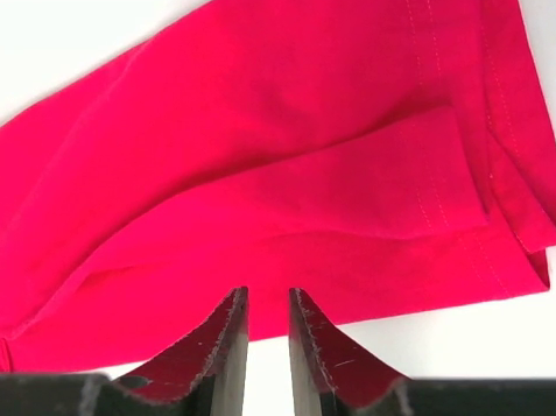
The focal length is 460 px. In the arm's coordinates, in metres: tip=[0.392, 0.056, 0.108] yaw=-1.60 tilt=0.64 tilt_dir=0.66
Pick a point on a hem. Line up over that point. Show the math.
Hem: at (243, 171)
Going straight down, the gripper lands at: (336, 223)
Error right in the picture ≈ -0.051 m
Error up in the picture ≈ 0.018 m
Picture right, in the arm's axes = (cos(yaw), sin(yaw)) = (cos(-1.60), sin(-1.60)) = (-0.029, -1.000)
Picture up, in the arm's axes = (-sin(yaw), cos(yaw)) = (1.000, -0.029)
Move = error right · picture right + error up · picture up = -0.051 · (-0.029, -1.000) + 0.018 · (1.000, -0.029) = (0.019, 0.050) m
Target = tip + move = (0.392, 0.056) + (0.019, 0.050) = (0.411, 0.106) m
Distance to move = √(0.019² + 0.050²) = 0.053 m
Lined up to begin with (within 0.02 m)? 0.053 ≥ 0.02, so no
